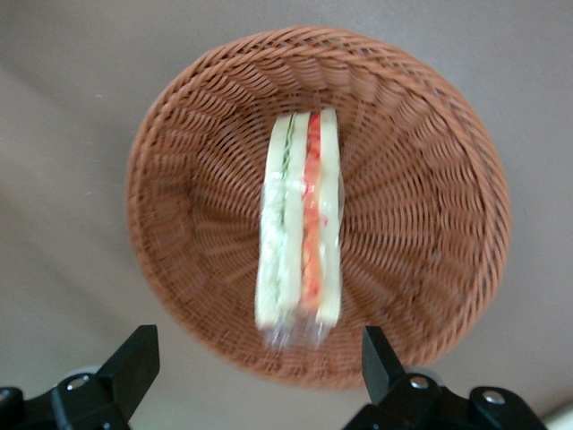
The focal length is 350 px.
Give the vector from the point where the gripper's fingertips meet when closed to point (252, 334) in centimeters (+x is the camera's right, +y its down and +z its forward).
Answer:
(-2.4, 5.9, 17.4)

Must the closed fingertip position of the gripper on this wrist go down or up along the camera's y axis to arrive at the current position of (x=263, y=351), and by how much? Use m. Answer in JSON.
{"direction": "down", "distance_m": 0.074}

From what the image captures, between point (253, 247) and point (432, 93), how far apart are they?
0.633ft

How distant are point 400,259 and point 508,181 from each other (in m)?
0.105

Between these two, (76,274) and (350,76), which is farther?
(76,274)

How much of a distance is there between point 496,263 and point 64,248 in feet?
1.380

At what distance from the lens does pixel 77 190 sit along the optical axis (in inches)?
13.97

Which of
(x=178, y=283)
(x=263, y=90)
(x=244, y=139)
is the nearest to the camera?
(x=263, y=90)

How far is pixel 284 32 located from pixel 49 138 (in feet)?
0.870

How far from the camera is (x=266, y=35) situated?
0.720 feet

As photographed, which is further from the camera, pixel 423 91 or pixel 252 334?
pixel 252 334

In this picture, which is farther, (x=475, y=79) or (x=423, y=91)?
(x=475, y=79)

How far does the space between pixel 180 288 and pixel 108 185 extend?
128 mm

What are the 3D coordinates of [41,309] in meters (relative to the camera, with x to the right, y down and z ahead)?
(-0.306, 0.111, 0.427)

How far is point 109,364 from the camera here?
116 mm

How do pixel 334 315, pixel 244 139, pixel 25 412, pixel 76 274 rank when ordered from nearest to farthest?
pixel 25 412 < pixel 334 315 < pixel 244 139 < pixel 76 274

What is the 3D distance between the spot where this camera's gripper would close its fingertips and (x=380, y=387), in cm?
6.4

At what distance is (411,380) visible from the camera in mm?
105

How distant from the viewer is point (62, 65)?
0.310m

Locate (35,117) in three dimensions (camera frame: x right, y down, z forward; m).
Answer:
(-0.246, -0.099, 0.334)

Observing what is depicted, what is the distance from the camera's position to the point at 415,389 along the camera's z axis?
10.0 centimetres

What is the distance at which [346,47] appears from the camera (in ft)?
0.696

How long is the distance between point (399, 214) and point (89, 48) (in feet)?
0.991

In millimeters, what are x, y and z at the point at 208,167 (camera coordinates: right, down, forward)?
(-71, -45, 304)

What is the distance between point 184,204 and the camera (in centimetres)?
31.6

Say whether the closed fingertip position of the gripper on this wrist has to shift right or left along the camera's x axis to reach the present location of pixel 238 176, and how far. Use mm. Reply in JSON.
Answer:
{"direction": "left", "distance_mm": 32}

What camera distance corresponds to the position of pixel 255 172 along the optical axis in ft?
0.981
